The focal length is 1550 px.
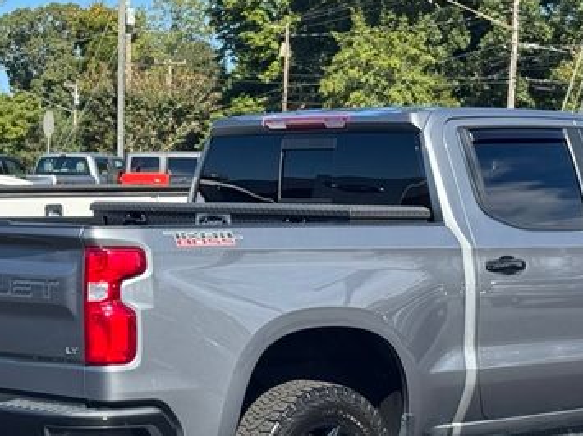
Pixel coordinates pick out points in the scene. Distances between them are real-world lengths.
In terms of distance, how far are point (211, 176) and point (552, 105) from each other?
5446 cm

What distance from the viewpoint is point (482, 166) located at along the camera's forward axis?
740 centimetres

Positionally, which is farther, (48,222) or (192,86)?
(192,86)

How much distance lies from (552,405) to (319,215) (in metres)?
1.45

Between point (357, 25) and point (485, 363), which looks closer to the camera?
point (485, 363)

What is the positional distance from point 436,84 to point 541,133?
5194cm

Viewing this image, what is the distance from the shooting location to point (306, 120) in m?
7.80

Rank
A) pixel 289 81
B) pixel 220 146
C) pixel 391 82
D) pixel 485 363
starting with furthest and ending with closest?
pixel 289 81, pixel 391 82, pixel 220 146, pixel 485 363

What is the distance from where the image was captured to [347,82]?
189ft

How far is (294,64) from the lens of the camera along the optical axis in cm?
7305

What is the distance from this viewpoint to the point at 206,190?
837 cm

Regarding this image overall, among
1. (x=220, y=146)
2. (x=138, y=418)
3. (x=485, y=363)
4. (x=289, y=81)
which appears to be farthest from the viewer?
(x=289, y=81)

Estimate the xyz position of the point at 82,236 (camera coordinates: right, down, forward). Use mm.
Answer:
(-786, 72, 5907)

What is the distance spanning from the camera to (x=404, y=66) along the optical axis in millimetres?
57243

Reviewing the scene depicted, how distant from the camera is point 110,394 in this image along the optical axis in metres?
5.87

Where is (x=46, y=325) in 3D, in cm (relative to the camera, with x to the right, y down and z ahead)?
(-95, 42, 608)

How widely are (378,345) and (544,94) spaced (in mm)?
56427

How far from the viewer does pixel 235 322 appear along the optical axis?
622 cm

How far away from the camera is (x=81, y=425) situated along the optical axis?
5823mm

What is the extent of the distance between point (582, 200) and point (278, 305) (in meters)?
2.06

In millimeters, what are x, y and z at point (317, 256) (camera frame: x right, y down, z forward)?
(110, 162, 6524)

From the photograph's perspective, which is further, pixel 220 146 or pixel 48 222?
pixel 220 146

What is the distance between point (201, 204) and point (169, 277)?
1489 millimetres
